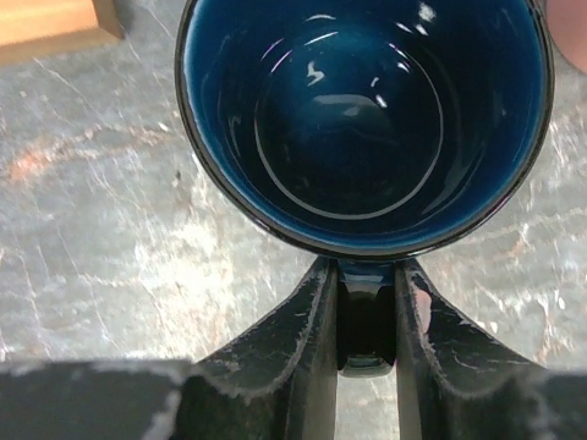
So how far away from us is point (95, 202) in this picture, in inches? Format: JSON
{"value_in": 8.5}
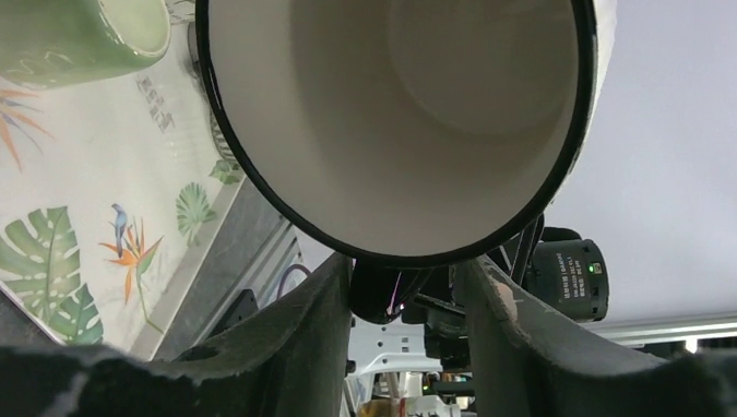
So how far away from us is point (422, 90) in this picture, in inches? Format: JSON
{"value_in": 5.1}
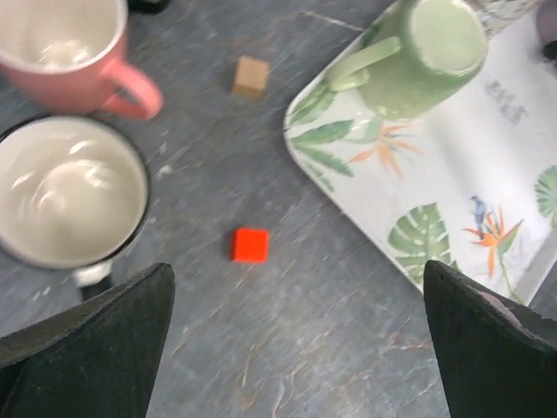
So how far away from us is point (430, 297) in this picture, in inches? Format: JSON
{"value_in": 5.4}
